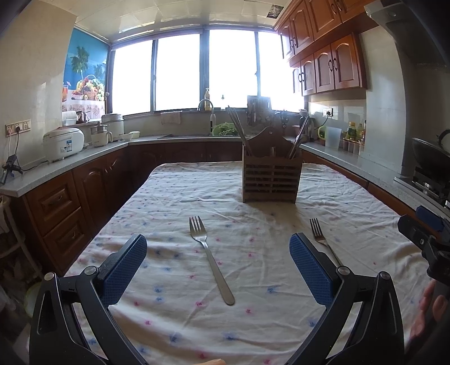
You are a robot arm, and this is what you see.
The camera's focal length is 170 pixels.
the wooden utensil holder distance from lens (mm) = 403
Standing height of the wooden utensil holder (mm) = 105
